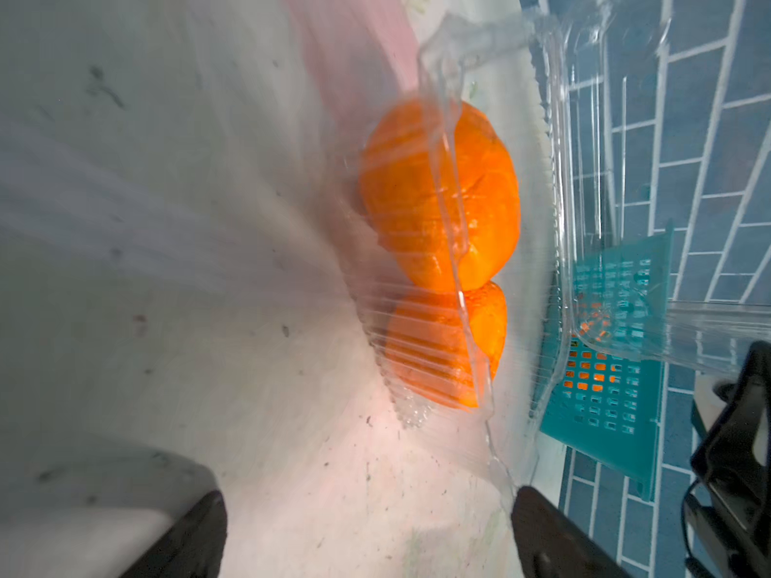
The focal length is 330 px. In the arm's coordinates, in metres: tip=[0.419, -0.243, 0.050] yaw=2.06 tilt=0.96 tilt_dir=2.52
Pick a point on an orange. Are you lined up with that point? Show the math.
Orange: pixel (492, 193)
Spot straight below the gripper: (296, 453)
Gap right in the image ≈ 0.036 m
Gap up in the image ≈ 0.083 m
Image right, in the arm's axes = (cos(yaw), sin(yaw)) = (cos(2.06), sin(2.06)) = (-0.470, 0.883)
Image up, in the arm's axes = (-sin(yaw), cos(yaw)) = (-0.883, -0.470)
Move = gap right × image right + gap up × image up = 0.036 × (-0.470, 0.883) + 0.083 × (-0.883, -0.470) = (-0.090, -0.007) m
Target = tip + move = (0.419, -0.243) + (-0.090, -0.007) = (0.329, -0.250) m
Length of the move = √((-0.090)² + (-0.007)²) = 0.090 m
Lined up (within 0.02 m)? 0.090 ≥ 0.02, so no
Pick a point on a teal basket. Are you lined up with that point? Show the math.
Teal basket: pixel (602, 415)
Spot straight below the gripper: (296, 453)
Gap right in the image ≈ 0.308 m
Gap up in the image ≈ -0.070 m, after correcting for the viewing angle (in raw pixels, the point is above the landing spot)
Image right, in the arm's axes = (cos(yaw), sin(yaw)) = (cos(2.06), sin(2.06)) = (-0.470, 0.883)
Image up, in the arm's axes = (-sin(yaw), cos(yaw)) = (-0.883, -0.470)
Move = gap right × image right + gap up × image up = 0.308 × (-0.470, 0.883) + (-0.070) × (-0.883, -0.470) = (-0.083, 0.305) m
Target = tip + move = (0.419, -0.243) + (-0.083, 0.305) = (0.336, 0.062) m
Length of the move = √((-0.083)² + 0.305²) = 0.316 m
Lined up (within 0.02 m)? 0.316 ≥ 0.02, so no
